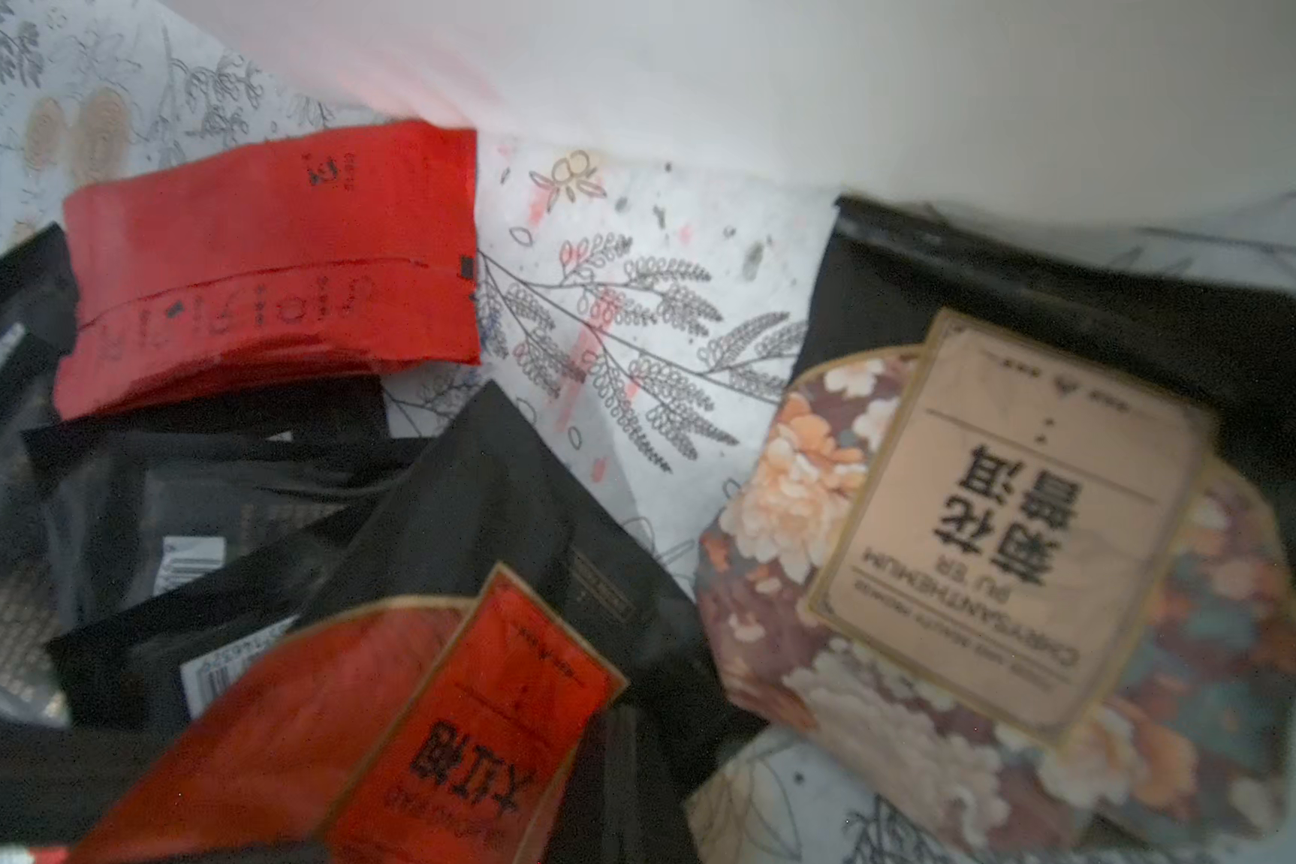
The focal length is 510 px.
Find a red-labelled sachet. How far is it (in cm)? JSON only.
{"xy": [281, 260], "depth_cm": 10.5}
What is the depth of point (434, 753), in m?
0.07
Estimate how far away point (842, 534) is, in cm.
8.0
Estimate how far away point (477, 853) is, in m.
0.08
